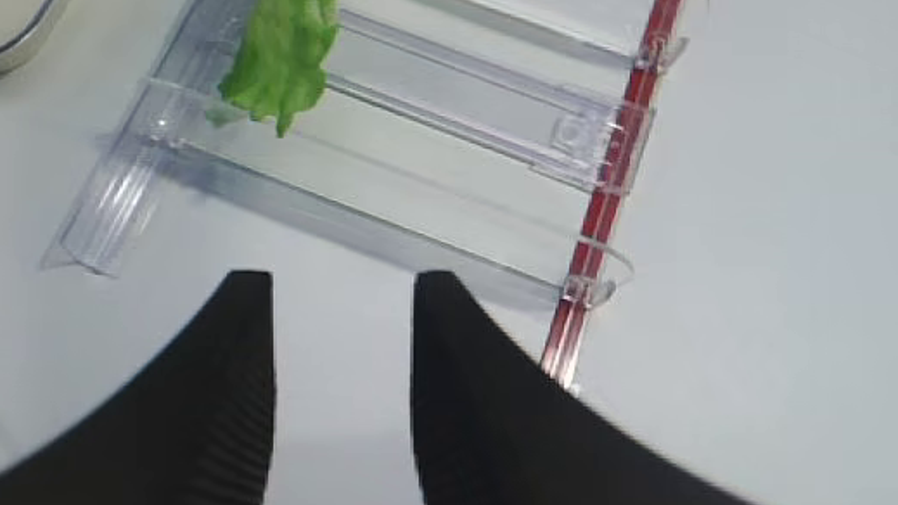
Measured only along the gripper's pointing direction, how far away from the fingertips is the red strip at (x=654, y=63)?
23.1 cm
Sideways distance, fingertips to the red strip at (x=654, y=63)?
12.8 cm to the right
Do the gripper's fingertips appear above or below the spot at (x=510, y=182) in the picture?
below
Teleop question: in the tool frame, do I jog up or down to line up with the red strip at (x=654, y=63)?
down
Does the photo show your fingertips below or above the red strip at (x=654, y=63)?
below
